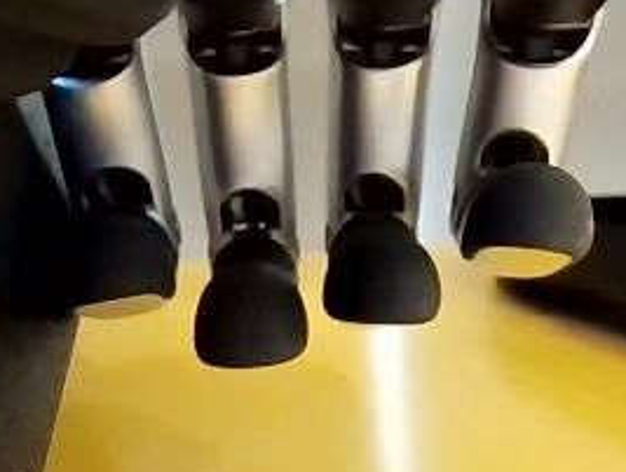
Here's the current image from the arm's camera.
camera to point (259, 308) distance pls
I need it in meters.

That's 0.108 m.

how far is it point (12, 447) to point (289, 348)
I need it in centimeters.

Roughly 4.1 cm.

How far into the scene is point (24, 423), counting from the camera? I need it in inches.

3.3 in or so.

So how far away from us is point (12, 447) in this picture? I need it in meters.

0.079 m.

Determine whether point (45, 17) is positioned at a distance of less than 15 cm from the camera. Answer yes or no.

yes

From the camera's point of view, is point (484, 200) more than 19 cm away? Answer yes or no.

no

